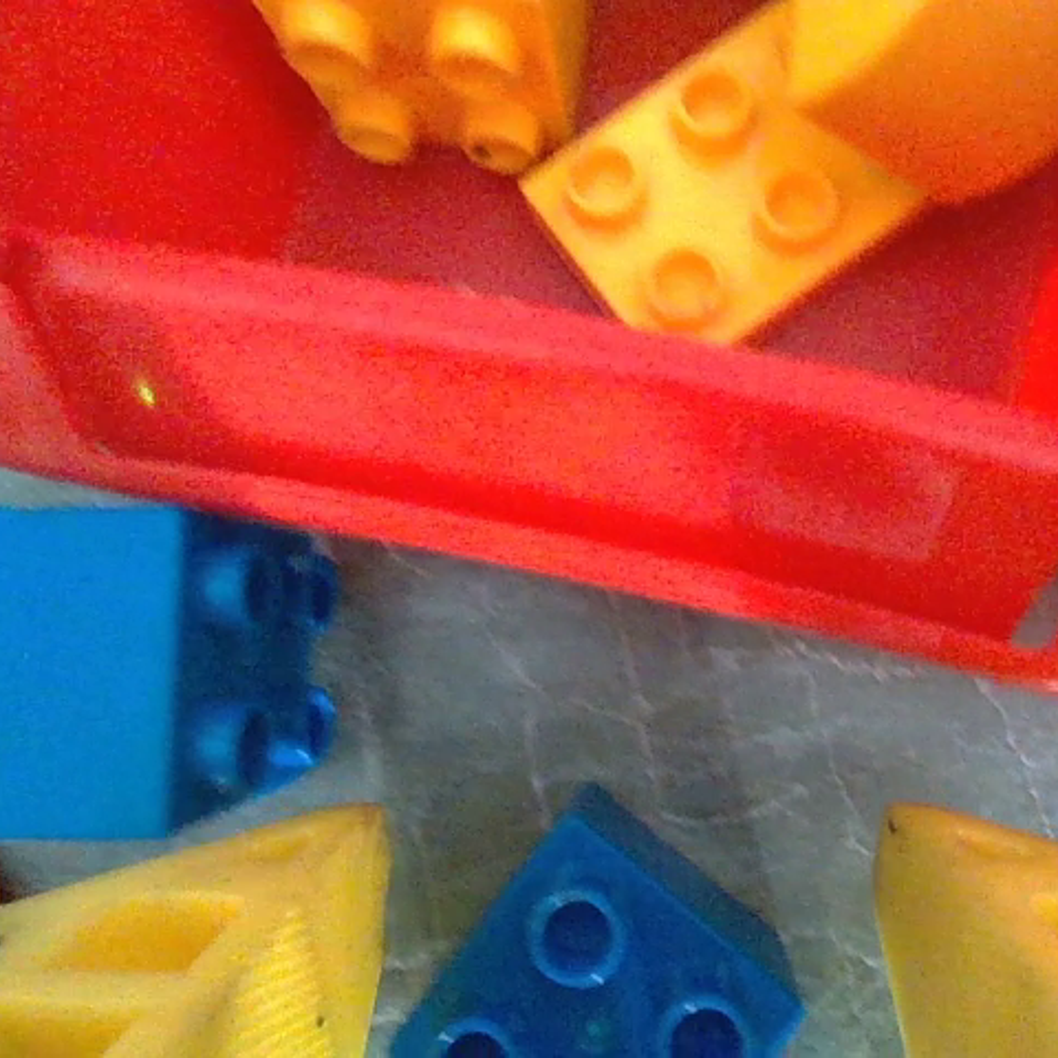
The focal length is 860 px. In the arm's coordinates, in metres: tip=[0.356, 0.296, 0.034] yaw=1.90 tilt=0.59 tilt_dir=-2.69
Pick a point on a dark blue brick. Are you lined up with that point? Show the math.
Dark blue brick: pixel (591, 970)
Where the gripper would land: (636, 845)
Error right in the image ≈ -0.003 m
Error up in the image ≈ -0.009 m
Image right, in the arm's axes = (cos(yaw), sin(yaw)) = (cos(1.90), sin(1.90)) = (-0.323, 0.946)
Image up, in the arm's axes = (-sin(yaw), cos(yaw)) = (-0.946, -0.323)
Move = error right × image right + error up × image up = -0.003 × (-0.323, 0.946) + (-0.009) × (-0.946, -0.323) = (0.009, 0.000) m
New position = tip + move = (0.356, 0.296) + (0.009, 0.000) = (0.365, 0.296) m
Length of the move = √(0.009² + 0.000²) = 0.009 m
Lined up (within 0.02 m)? 0.009 < 0.02, so yes
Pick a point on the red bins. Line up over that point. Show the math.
Red bins: pixel (583, 463)
Where the gripper would land: (636, 845)
Error right in the image ≈ -0.002 m
Error up in the image ≈ 0.038 m
Image right, in the arm's axes = (cos(yaw), sin(yaw)) = (cos(1.90), sin(1.90)) = (-0.323, 0.946)
Image up, in the arm's axes = (-sin(yaw), cos(yaw)) = (-0.946, -0.323)
Move = error right × image right + error up × image up = -0.002 × (-0.323, 0.946) + 0.038 × (-0.946, -0.323) = (-0.035, -0.014) m
New position = tip + move = (0.356, 0.296) + (-0.035, -0.014) = (0.321, 0.282) m
Length of the move = √((-0.035)² + (-0.014)²) = 0.038 m
Lined up to begin with (within 0.02 m)? 0.038 ≥ 0.02, so no
